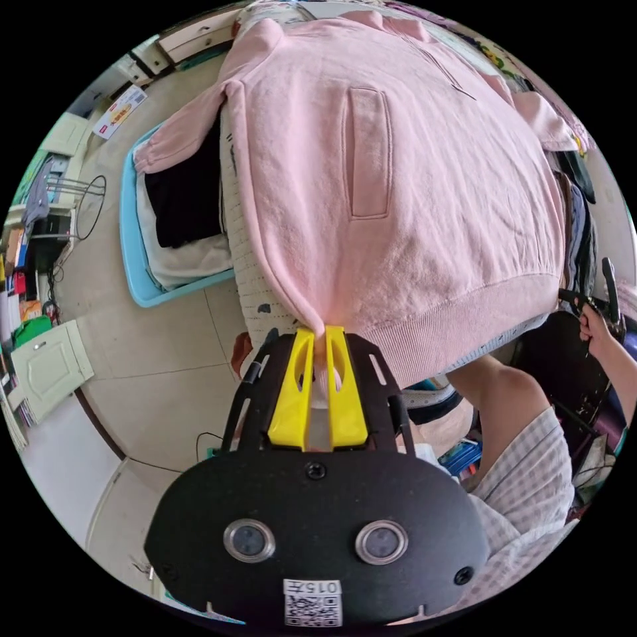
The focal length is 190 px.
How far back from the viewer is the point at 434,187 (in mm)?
111

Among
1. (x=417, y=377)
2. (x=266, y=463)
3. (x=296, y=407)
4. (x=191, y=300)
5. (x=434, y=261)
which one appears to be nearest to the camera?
(x=266, y=463)

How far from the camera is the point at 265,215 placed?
11.0cm

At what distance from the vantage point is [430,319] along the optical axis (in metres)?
0.143

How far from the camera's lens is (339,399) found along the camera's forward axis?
76 millimetres

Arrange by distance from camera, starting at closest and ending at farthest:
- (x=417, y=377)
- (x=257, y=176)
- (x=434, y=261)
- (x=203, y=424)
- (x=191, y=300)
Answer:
1. (x=257, y=176)
2. (x=434, y=261)
3. (x=417, y=377)
4. (x=191, y=300)
5. (x=203, y=424)

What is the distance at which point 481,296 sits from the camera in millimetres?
142

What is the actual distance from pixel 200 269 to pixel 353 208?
32.3 cm

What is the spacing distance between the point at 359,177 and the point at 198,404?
2.968 ft

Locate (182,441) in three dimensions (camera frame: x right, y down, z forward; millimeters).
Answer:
(-770, 643, 741)

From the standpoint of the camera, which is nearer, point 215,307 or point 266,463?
point 266,463

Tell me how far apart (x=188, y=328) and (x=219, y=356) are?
0.496ft

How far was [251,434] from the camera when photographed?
61 mm

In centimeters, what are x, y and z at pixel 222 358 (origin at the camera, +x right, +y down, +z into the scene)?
(-34.8, 11.7, 60.5)

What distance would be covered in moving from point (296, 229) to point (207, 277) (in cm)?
27.8

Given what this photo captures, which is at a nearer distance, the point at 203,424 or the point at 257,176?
the point at 257,176

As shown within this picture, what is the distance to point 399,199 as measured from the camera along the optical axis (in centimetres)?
11.1

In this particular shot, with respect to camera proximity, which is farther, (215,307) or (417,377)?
(215,307)

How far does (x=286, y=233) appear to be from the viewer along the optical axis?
0.118 metres

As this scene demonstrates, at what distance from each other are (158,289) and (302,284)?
1.479 ft

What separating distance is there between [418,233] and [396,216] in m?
0.021

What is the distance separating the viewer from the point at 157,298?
0.302m

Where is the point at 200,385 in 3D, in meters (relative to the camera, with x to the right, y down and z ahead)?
(-0.481, 0.241, 0.636)
